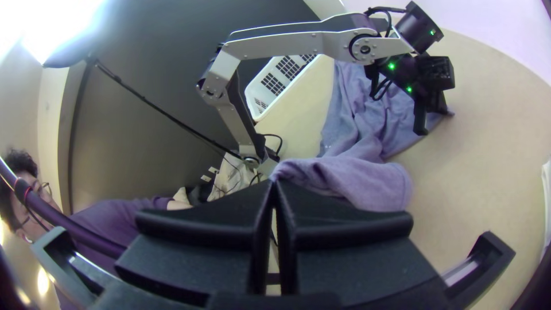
What distance separates the point at x=160, y=82 from the camera? Roughly is fine. Use a full sentence.
The estimated depth of the point at x=160, y=82 from the camera is 57 inches.
Depth reading at the point at x=389, y=56? Roughly is fine. Use a full sentence.
Relative to the camera, the point at x=389, y=56 sits at a depth of 9 inches.
How far from the camera would you say the point at x=222, y=155 is? Roughly is fine. Use a full sentence.
Measured from the camera, the point at x=222, y=155 is 79 inches away.
How far from the camera would you say the point at x=435, y=196 is? Roughly is fine. Use a full sentence.
In this image, the depth of the point at x=435, y=196 is roughly 10 inches.
What's the depth of the point at x=300, y=85 in this frame? Roughly is fine. Use a full sentence.
The depth of the point at x=300, y=85 is 29 inches.
For the log: distance between the point at x=222, y=155 and the point at x=251, y=134? Roughly is fine. Use a full sentence.
Going straight from the point at x=222, y=155 to the point at x=251, y=134 covers 64 inches.
Kindly provide the distance between the point at x=435, y=196 and the point at x=300, y=85. Roughly is fine. Use a full sentence.
The direct distance between the point at x=435, y=196 and the point at x=300, y=85 works out to 24 inches.
